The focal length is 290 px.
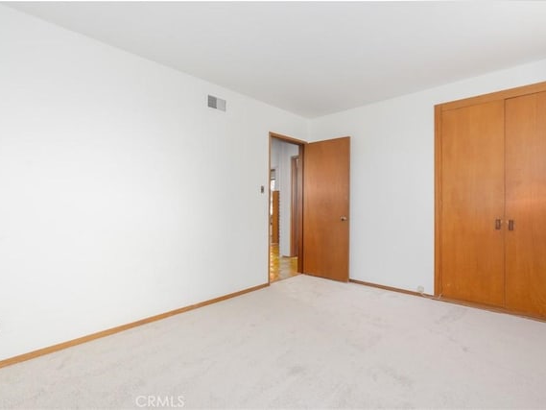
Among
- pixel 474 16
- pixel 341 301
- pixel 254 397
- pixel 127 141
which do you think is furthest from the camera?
pixel 341 301

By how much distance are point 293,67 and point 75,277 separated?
2.77 metres

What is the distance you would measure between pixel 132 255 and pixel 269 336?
4.83 ft

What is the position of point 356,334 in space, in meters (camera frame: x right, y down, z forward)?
(0.73, 1.13, 2.54)

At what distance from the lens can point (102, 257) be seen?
2642mm

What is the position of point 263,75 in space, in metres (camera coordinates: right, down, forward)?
(-0.10, -1.42, 3.23)

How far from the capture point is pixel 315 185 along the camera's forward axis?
4657 millimetres

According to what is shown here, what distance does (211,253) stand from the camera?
3488mm

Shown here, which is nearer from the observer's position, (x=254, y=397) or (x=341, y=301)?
(x=254, y=397)

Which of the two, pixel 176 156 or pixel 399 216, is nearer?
pixel 176 156

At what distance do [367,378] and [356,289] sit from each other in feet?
6.86

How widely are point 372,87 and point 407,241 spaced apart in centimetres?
198

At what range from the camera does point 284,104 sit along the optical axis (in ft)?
13.7

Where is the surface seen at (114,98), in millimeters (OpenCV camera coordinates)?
(-1412, -956, 2705)

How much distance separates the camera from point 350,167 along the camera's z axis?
4.34 metres

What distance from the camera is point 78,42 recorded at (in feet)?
8.22

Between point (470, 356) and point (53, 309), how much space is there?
3235 millimetres

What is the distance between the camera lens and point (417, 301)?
134 inches

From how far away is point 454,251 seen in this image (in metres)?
3.36

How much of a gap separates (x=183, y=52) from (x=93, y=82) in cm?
82

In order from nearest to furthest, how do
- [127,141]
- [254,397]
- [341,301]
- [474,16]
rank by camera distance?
[254,397] → [474,16] → [127,141] → [341,301]

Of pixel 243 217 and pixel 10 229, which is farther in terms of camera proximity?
pixel 243 217

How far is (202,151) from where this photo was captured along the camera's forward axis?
3.39m
